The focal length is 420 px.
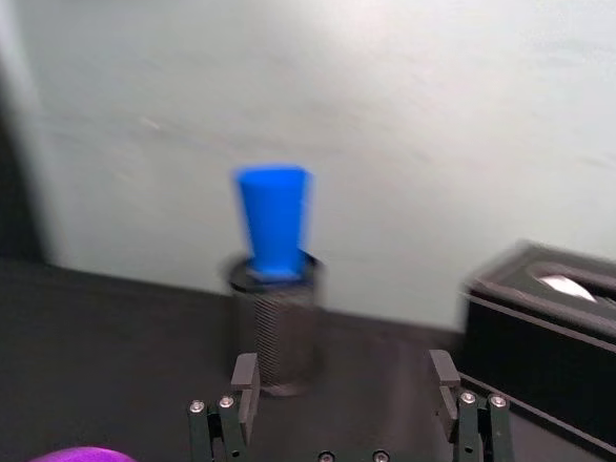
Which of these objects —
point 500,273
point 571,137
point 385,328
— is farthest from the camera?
point 571,137

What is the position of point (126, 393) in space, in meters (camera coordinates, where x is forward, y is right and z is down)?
(0.351, -0.154, 0.139)

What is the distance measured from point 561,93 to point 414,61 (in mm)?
200

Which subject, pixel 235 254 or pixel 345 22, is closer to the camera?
pixel 345 22

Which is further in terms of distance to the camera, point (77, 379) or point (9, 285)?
point (9, 285)

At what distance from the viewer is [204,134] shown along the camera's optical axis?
76.1cm

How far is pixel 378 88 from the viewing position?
623 mm

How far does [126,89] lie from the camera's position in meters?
0.792

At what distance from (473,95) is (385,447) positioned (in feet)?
1.589

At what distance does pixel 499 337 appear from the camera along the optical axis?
30.8 centimetres

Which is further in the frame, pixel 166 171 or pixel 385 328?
pixel 166 171

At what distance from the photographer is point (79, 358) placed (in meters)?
0.398

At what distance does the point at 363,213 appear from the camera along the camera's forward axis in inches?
27.45

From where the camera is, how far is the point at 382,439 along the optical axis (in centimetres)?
29.7

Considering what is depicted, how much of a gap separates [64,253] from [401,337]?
2.996 ft

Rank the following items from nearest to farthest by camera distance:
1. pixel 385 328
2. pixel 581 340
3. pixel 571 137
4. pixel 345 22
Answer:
pixel 581 340
pixel 385 328
pixel 571 137
pixel 345 22

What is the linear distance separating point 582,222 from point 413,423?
0.440 meters

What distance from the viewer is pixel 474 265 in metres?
0.656

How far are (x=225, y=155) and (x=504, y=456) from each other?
2.306 ft

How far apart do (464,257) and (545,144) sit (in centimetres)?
20.3

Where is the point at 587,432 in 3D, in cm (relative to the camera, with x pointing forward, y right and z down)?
(28.0, 19.2, 13.9)

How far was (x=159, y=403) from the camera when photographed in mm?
338

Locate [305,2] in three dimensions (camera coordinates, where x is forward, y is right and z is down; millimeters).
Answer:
(621, -4, -344)
